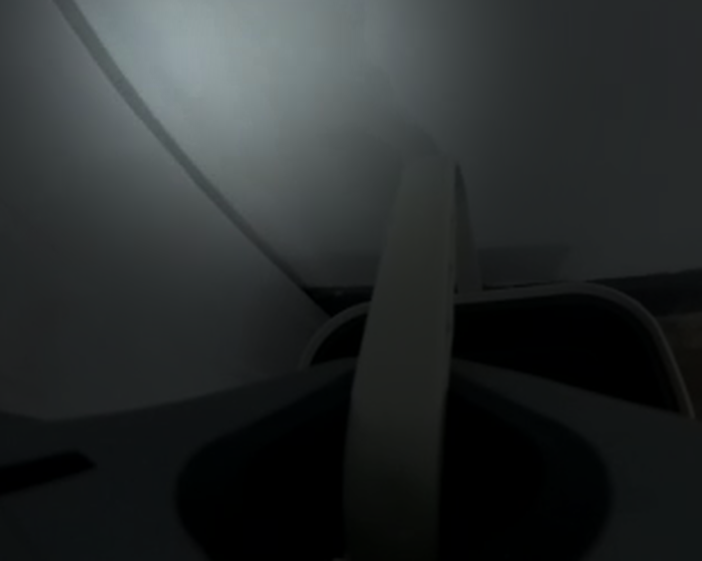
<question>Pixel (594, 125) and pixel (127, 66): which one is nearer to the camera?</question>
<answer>pixel (594, 125)</answer>
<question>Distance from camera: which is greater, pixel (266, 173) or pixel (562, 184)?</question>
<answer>pixel (266, 173)</answer>
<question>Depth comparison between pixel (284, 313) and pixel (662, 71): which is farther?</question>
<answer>pixel (284, 313)</answer>
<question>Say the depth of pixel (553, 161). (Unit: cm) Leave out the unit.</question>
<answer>18.5</answer>
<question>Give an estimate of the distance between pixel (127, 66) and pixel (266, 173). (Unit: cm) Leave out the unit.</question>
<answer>12.9</answer>
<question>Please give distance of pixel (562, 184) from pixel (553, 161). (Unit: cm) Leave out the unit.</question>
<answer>2.4</answer>
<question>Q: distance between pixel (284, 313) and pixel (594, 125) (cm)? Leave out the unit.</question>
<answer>35.3</answer>
